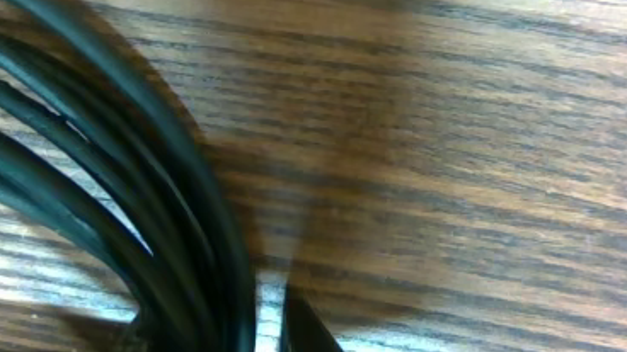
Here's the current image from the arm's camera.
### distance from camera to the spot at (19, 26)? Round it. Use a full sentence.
The range from the camera to the spot at (19, 26) is 8 cm.

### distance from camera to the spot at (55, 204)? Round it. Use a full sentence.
The range from the camera to the spot at (55, 204) is 9 cm.

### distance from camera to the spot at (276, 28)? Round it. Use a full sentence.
The range from the camera to the spot at (276, 28) is 8 cm.

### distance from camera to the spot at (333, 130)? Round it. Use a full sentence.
The range from the camera to the spot at (333, 130) is 9 cm.

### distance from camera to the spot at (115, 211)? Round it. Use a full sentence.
The range from the camera to the spot at (115, 211) is 9 cm.

